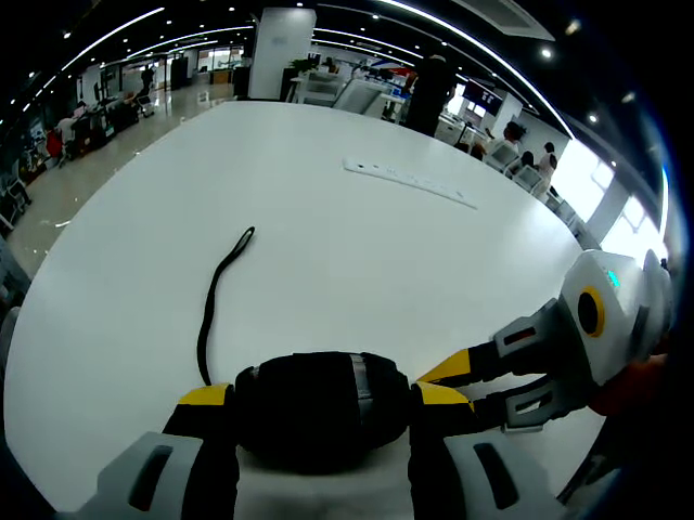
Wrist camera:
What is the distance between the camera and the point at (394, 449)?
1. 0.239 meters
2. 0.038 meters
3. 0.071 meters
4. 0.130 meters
4
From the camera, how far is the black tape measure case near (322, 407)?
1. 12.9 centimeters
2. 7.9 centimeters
2
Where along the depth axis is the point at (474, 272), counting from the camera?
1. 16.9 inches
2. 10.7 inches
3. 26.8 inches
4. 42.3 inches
2
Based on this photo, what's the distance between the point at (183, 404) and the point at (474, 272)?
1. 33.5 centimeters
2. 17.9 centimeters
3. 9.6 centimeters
1
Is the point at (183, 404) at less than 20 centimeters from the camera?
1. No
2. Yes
2
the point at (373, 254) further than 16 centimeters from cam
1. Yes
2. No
1
